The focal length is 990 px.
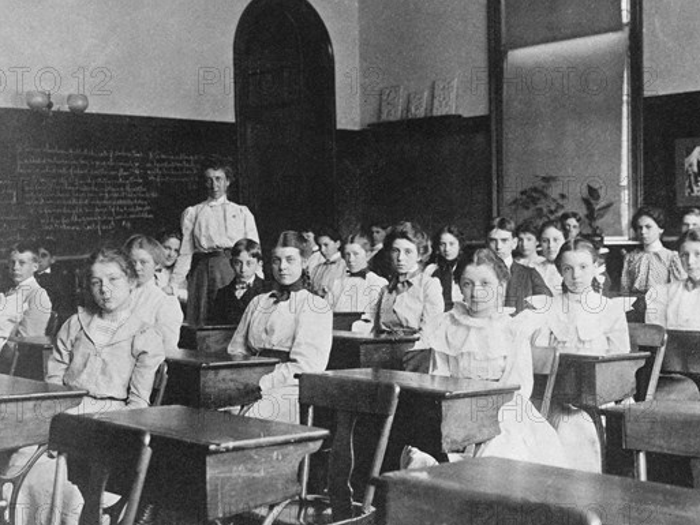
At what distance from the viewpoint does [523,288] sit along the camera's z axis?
601 centimetres

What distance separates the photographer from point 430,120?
9807 millimetres

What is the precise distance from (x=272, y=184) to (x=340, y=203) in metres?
0.80

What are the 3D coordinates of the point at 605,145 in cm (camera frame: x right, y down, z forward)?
(220, -101, 855)

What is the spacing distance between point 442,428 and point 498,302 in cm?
121

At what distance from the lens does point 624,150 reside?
8423mm

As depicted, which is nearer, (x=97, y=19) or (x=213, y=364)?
(x=213, y=364)

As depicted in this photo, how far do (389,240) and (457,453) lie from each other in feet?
8.51

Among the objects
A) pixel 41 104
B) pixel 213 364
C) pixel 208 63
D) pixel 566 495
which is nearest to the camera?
pixel 566 495

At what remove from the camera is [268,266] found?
372 inches

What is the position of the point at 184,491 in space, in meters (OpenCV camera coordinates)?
(-0.37, 0.51, 2.21)

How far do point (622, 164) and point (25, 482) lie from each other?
6.53 metres

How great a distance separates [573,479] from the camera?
1760 millimetres

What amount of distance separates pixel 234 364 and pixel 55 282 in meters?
4.40

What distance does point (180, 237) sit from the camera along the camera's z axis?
8.15 meters

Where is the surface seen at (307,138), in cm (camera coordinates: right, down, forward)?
(-44, -130, 1035)

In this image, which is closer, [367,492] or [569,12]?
[367,492]

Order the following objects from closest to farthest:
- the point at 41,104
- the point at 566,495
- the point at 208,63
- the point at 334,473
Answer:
the point at 566,495
the point at 334,473
the point at 41,104
the point at 208,63

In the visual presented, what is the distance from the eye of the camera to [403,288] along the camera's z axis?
5.47 m

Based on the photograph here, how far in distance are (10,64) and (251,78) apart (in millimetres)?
2687

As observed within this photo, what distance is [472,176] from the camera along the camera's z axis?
9.64 m

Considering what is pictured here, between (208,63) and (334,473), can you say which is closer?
(334,473)

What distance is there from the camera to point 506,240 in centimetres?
666
